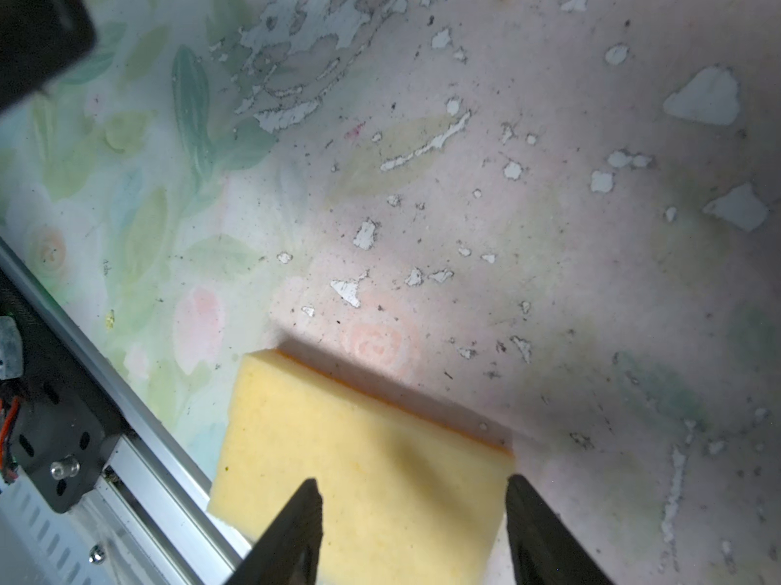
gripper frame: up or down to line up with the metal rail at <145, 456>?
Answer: Down.
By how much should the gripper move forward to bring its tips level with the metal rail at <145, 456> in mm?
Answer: 71 millimetres.
